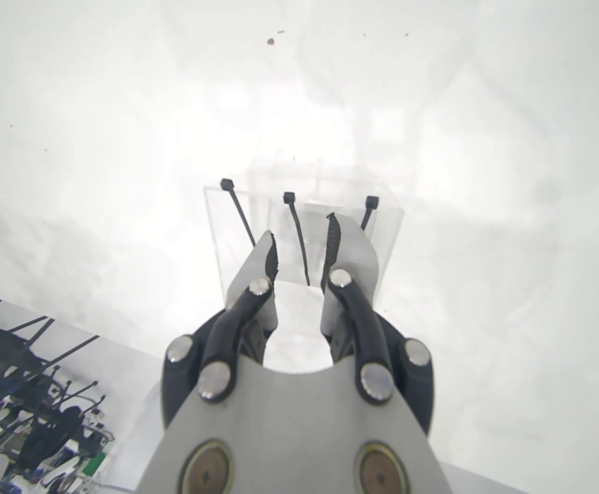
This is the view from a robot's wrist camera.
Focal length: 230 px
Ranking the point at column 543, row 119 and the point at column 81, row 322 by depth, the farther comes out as the point at column 81, row 322.
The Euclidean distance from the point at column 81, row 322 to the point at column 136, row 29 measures 37.9 cm.
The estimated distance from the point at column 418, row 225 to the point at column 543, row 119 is 6.6 cm.
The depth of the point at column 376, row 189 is 12.2 cm.
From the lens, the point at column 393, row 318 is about 17.0 cm away.
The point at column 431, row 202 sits 11.9 cm from the camera.
